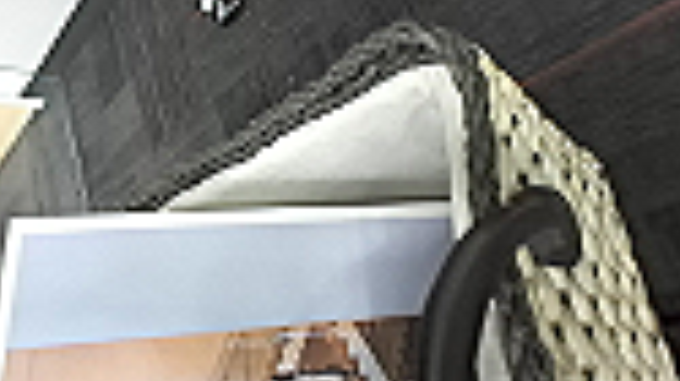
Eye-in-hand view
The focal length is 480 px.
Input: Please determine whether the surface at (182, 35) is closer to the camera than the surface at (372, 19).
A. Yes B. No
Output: B. No
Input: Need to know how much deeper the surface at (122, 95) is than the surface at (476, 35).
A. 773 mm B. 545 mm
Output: A. 773 mm
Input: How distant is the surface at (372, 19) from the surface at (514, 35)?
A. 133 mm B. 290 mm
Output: B. 290 mm
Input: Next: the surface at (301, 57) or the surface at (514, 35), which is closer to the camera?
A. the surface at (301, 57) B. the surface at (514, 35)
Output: B. the surface at (514, 35)
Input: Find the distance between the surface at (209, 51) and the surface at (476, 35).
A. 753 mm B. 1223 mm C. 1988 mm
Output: A. 753 mm
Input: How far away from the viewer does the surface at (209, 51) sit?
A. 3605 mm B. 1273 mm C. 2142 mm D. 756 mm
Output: B. 1273 mm
